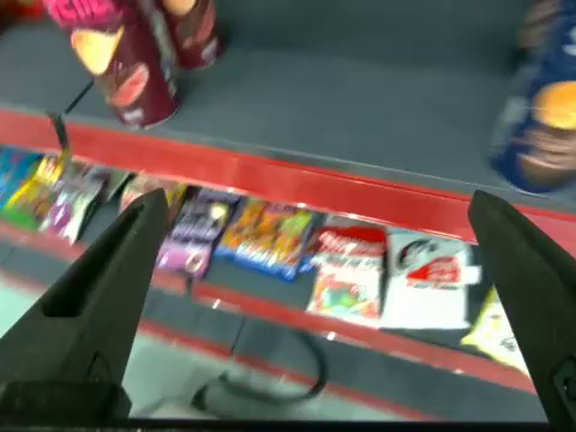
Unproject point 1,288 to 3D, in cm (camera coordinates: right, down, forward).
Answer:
(-99.0, 25.2, 136.7)

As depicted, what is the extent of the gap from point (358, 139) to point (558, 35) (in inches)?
6.18

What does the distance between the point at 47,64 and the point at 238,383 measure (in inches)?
36.42

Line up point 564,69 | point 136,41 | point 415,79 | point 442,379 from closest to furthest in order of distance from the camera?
point 564,69, point 136,41, point 415,79, point 442,379

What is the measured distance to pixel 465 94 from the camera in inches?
14.44

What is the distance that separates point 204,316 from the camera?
1.139 metres

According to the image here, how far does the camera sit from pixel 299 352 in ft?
3.475

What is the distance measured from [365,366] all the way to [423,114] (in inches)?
32.41

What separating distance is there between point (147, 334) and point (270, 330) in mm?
386

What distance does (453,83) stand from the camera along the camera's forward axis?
0.377 meters

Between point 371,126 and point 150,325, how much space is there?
1010 mm

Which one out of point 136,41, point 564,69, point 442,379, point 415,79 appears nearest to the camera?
point 564,69

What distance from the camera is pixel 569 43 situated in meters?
0.218

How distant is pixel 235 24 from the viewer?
1.567ft

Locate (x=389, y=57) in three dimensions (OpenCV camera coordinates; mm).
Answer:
(105, -164, 410)

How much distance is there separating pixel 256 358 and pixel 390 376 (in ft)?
1.154

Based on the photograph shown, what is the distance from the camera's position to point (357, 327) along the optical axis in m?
0.684

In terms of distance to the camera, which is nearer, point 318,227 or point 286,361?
point 318,227

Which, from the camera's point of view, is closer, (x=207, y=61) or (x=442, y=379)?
(x=207, y=61)

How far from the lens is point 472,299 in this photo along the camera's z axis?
0.676 meters

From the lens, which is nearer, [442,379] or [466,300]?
[466,300]

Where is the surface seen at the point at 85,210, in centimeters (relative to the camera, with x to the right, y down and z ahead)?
(-43.8, -1.1, 85.8)

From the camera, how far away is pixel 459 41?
1.356ft
